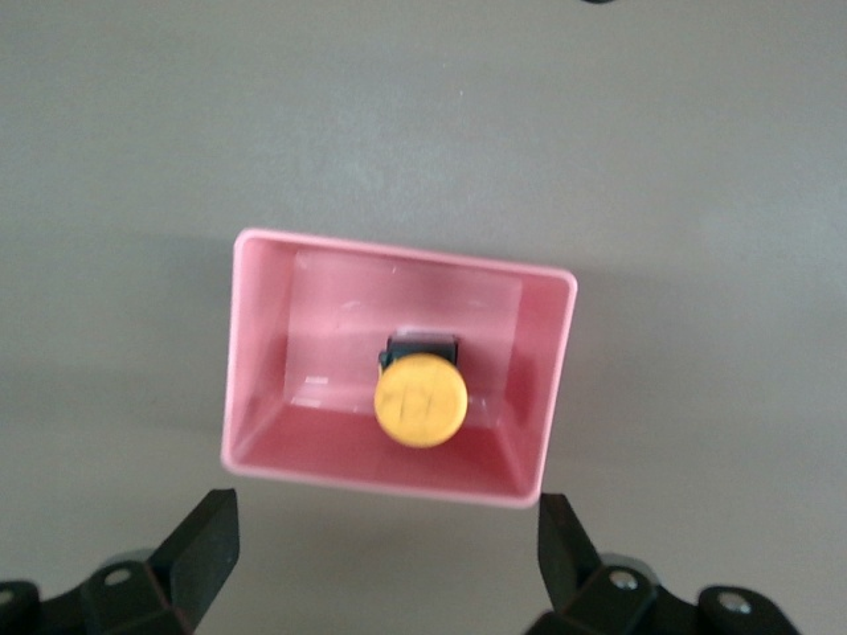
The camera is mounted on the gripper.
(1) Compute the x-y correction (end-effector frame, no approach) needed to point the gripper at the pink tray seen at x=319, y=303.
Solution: left: 1.9 inches and up: 2.1 inches
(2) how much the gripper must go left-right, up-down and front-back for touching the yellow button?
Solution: right: 0.4 inches, up: 0.9 inches and forward: 2.0 inches
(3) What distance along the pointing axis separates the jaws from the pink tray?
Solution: 5.0 inches
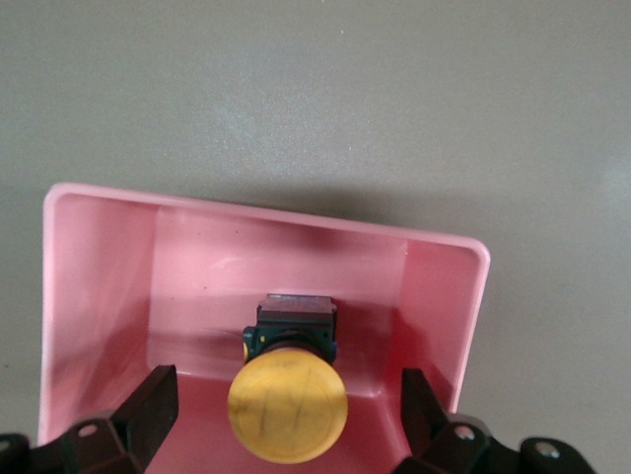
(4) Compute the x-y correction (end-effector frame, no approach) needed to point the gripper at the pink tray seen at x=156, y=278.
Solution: left: 2.8 inches and up: 1.4 inches
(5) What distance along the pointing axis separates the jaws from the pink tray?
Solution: 1.3 inches
